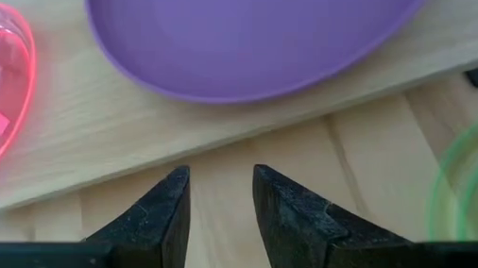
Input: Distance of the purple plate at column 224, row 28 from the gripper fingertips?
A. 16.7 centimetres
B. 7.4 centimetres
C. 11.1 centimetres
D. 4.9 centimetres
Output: C
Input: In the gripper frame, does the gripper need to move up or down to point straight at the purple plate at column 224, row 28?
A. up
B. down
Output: A
